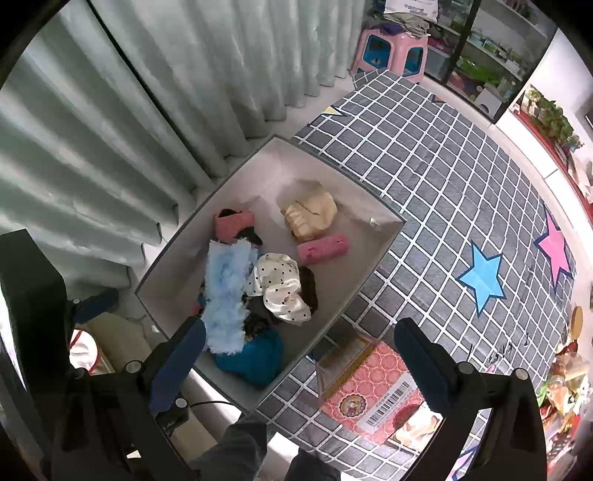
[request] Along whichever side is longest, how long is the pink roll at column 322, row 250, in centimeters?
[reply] 6.8 centimeters
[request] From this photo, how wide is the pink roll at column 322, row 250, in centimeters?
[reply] 3.1 centimeters
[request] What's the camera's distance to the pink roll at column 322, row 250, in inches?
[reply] 11.3 inches
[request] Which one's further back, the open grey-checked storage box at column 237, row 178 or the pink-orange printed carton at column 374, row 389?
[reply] the open grey-checked storage box
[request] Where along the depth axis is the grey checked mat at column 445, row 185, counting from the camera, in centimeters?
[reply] 34.5 centimeters
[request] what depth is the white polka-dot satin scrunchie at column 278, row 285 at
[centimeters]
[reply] 22.4 centimeters
